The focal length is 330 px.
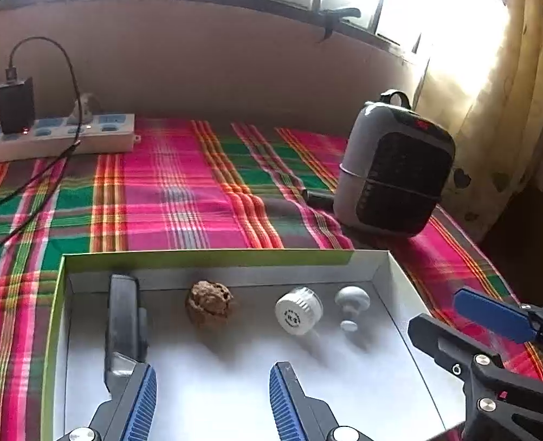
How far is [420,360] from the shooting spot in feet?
0.706

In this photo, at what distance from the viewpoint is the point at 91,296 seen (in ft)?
0.620

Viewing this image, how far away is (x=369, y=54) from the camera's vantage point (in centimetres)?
60.3

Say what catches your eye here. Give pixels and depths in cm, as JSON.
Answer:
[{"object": "box", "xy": [402, 286], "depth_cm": 24.2}]

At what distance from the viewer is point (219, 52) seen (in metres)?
0.499

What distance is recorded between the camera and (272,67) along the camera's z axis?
0.546 meters

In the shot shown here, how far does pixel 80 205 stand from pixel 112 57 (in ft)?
1.000

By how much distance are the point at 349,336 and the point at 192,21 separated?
1.614 feet

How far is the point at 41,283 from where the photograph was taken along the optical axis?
18.5cm

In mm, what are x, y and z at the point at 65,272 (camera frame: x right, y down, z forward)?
(-121, 27, 169)

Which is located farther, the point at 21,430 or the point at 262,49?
the point at 262,49

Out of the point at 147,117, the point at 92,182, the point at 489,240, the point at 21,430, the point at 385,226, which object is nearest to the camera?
the point at 21,430

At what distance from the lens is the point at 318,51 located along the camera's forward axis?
1.839ft

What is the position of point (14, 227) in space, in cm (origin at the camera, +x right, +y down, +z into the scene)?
(-21.3, -0.4, 22.1)

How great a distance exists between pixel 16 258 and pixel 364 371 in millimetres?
267

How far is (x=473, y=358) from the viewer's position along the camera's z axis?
0.379ft

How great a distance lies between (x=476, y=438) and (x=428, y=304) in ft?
0.695

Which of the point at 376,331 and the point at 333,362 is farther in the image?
the point at 376,331
